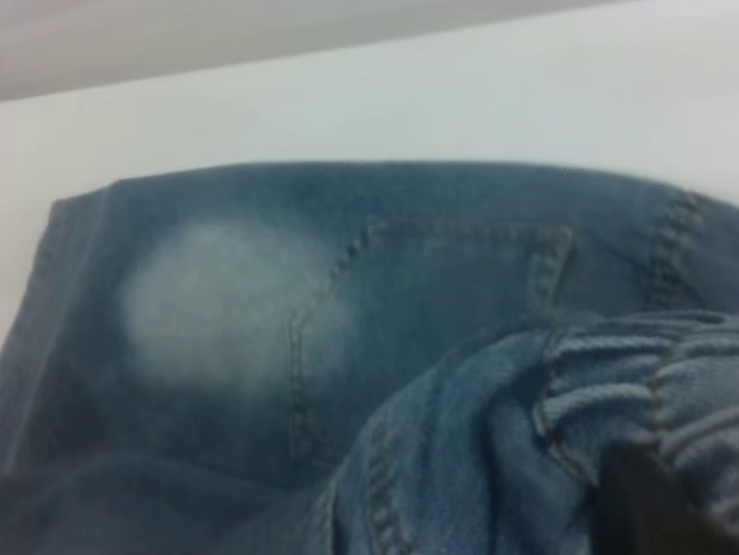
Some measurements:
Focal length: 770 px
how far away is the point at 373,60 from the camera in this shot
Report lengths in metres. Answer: 0.50 metres
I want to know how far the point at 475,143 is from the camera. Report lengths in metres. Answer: 0.42 metres
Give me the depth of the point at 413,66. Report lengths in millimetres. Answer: 479 millimetres
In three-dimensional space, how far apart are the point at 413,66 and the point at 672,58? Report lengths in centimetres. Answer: 16 centimetres
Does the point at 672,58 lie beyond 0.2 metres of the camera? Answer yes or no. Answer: Yes
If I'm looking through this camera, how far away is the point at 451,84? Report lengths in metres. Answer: 0.45 metres
